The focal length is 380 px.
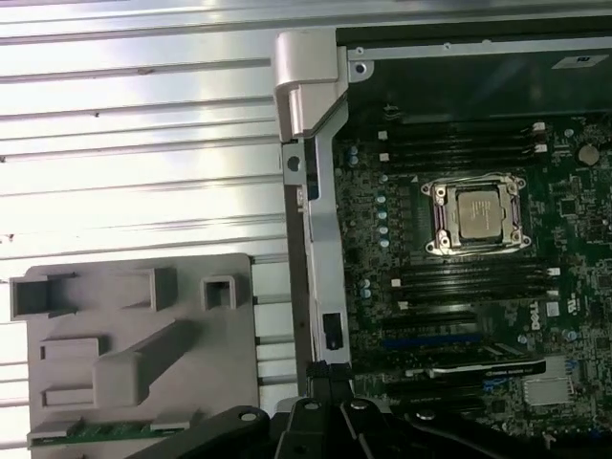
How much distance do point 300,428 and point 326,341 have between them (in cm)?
11.2

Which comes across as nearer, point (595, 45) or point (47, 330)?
point (595, 45)

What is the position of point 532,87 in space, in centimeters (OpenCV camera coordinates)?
(17.9, -11.6, 29.5)

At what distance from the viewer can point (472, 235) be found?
35.3cm

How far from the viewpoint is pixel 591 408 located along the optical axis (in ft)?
1.171

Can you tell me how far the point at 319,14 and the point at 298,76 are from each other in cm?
21.9

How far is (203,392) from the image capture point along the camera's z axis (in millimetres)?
360

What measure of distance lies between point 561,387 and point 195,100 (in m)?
0.445

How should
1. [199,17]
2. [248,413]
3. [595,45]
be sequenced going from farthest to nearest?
[199,17]
[595,45]
[248,413]

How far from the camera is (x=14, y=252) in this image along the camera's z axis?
1.215 ft

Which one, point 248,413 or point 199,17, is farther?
point 199,17

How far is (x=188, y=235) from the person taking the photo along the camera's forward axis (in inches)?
14.66

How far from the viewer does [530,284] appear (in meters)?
0.357

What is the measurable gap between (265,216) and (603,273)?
1.091 feet

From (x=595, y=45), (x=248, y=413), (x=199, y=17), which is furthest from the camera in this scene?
(x=199, y=17)

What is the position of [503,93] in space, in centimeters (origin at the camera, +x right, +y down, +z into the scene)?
(16.0, -11.4, 30.2)

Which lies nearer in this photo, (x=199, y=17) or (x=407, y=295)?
(x=407, y=295)

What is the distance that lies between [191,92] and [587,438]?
20.01 inches

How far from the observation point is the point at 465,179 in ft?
1.175

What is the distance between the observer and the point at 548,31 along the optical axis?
8.44 inches

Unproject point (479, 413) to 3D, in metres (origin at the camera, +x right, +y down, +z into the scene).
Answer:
(0.165, 0.169, 0.354)

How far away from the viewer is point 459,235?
0.354m

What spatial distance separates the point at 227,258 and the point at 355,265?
0.403 ft
